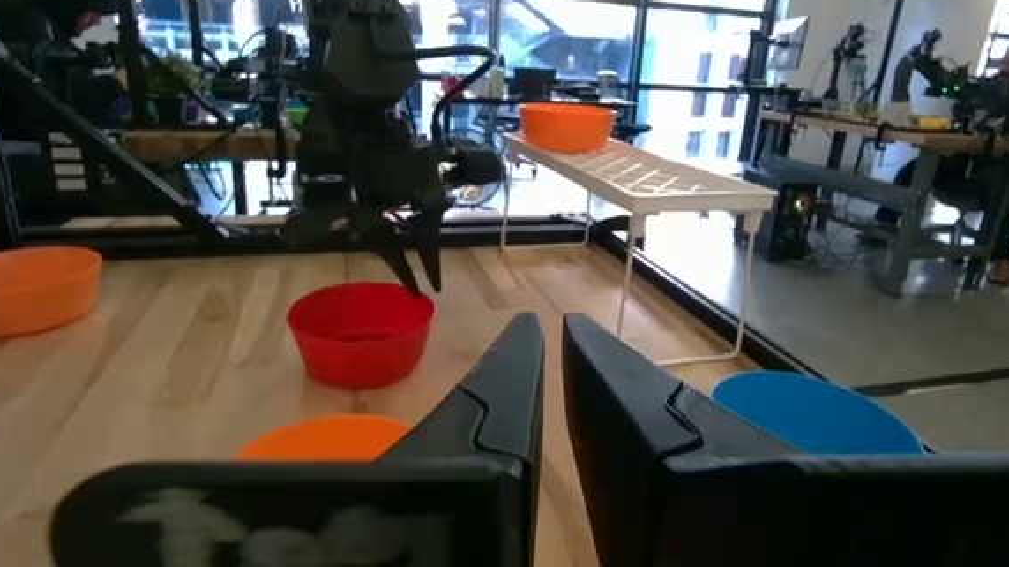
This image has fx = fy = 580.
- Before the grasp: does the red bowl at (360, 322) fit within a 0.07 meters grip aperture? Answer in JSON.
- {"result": false}
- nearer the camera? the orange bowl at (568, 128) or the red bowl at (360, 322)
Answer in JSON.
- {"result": "red bowl"}
